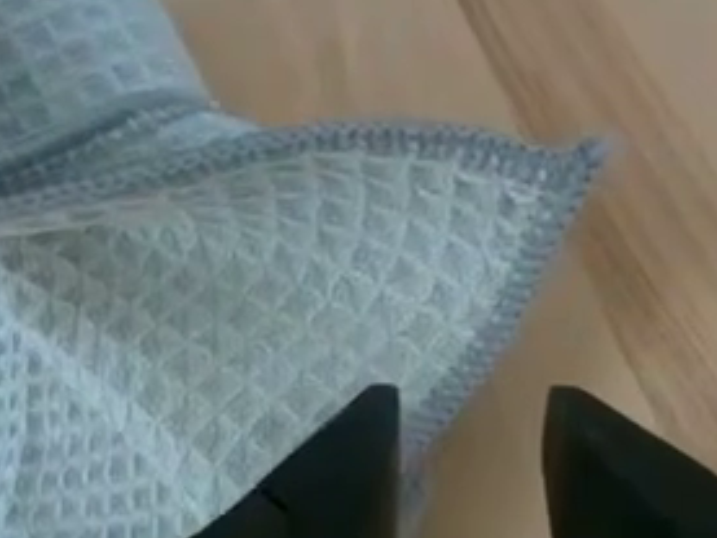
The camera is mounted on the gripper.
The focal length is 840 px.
Input: How far from the spot at pixel [42, 334] is the spot at pixel [221, 24]?
[A] 65 millimetres
[B] 30 millimetres
[C] 44 millimetres
[D] 96 millimetres
Output: D
Input: Of the spot at pixel [635, 288] and the spot at pixel [161, 65], which is a longer way from the camera?
[A] the spot at pixel [161, 65]
[B] the spot at pixel [635, 288]
Output: A
Input: Camera distance of the spot at pixel [42, 334]?
[A] 191 millimetres
[B] 279 millimetres
[C] 131 millimetres
[D] 407 millimetres
Output: A
Input: distance from camera to the spot at pixel [221, 24]?
[A] 108 millimetres
[B] 229 millimetres
Output: B
Input: Give an estimate of the distance between the spot at pixel [161, 65] and the spot at pixel [635, 288].
[A] 35 millimetres
[B] 51 millimetres
[C] 106 millimetres
[D] 74 millimetres
Output: C
